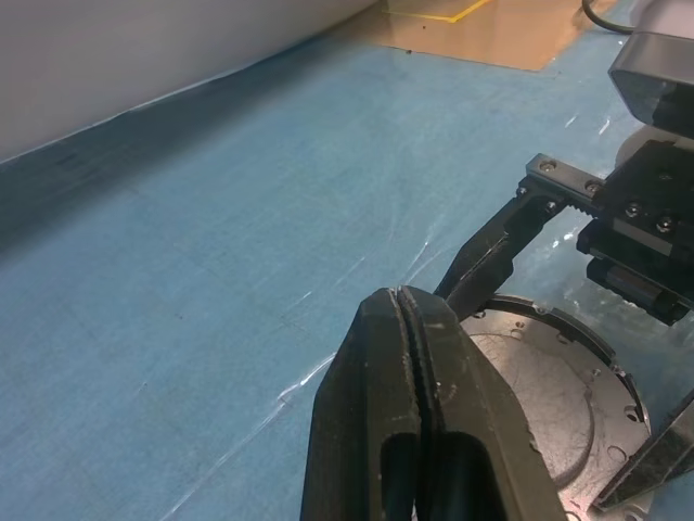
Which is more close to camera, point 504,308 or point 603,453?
point 603,453
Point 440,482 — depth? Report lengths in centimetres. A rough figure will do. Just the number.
6
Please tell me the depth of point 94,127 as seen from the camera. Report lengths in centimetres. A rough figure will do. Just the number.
46
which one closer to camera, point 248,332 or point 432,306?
point 432,306
